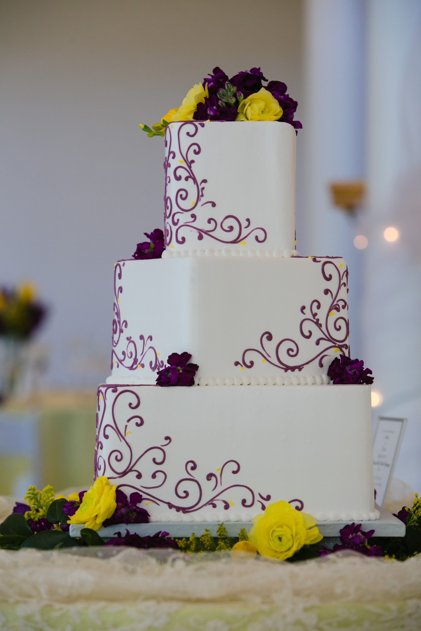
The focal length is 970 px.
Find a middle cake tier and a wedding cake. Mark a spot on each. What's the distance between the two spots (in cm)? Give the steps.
Middle cake tier: pixel (230, 319), depth ≈ 111.1 cm
Wedding cake: pixel (234, 337), depth ≈ 111.0 cm
Gap across the image ≈ 2.1 cm
Depth gap = 111.1 − 111.0 = 0.1 cm
Total distance = √(gap across the image² + depth gap²) = √(2.1² + 0.1²) = 2.1 cm
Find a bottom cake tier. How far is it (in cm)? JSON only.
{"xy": [238, 450], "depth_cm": 108.9}
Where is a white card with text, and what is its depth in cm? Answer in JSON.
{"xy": [386, 453], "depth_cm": 134.7}
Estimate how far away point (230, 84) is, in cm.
116.1
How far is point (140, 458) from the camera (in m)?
1.089
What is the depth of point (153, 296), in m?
1.153
